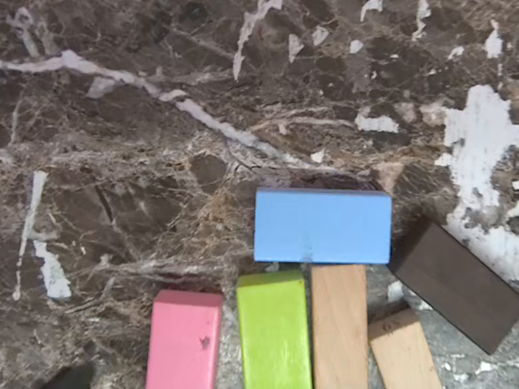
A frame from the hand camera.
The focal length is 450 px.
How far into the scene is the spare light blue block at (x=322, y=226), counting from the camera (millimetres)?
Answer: 196 mm
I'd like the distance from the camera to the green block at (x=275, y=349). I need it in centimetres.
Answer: 19.7 cm
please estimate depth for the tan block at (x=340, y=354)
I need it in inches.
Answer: 7.8 in
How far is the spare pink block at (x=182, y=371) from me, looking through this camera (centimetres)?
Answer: 19.4 cm
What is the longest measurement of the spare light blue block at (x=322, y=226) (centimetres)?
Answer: 6.0 cm
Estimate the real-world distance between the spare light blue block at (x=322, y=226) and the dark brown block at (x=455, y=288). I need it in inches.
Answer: 2.6 in
